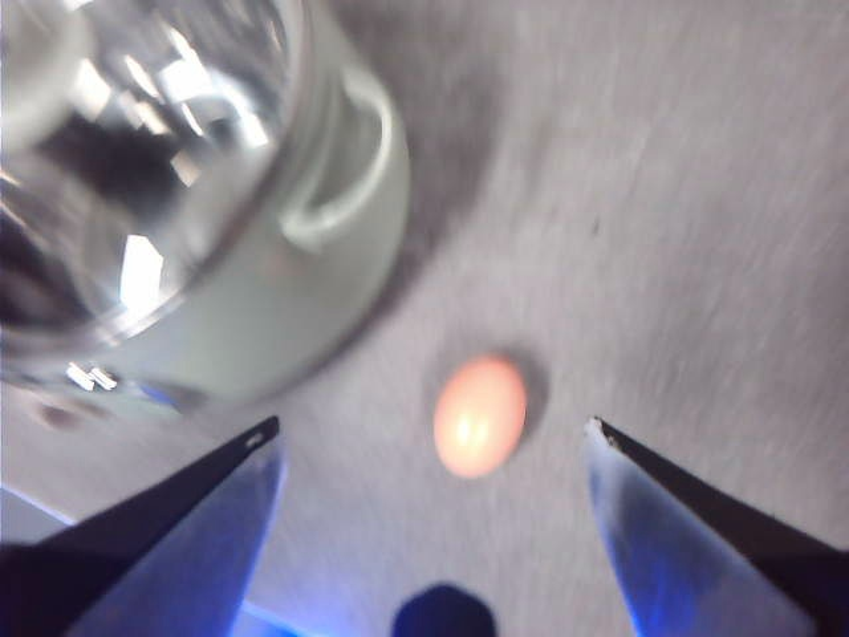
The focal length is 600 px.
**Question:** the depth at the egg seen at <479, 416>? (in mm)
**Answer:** 283

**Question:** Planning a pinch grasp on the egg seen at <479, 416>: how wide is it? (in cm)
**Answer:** 4.6

